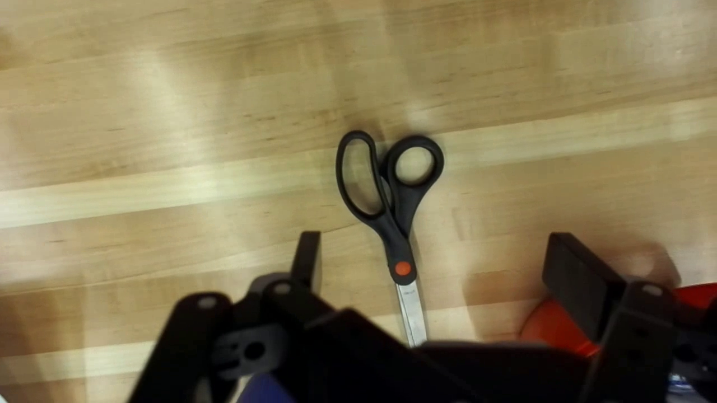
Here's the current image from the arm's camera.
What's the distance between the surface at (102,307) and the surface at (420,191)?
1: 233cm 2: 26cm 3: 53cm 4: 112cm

2: 26cm

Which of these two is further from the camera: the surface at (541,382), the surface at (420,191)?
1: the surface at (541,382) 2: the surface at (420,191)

2: the surface at (420,191)

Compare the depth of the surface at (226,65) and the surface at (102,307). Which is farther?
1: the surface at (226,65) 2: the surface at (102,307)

2: the surface at (102,307)

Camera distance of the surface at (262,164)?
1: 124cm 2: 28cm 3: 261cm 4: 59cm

2: 28cm

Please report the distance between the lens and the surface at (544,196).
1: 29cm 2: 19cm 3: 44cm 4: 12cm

1: 29cm

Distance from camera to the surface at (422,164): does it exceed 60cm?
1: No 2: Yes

1: No

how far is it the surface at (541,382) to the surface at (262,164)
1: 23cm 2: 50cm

1: 23cm

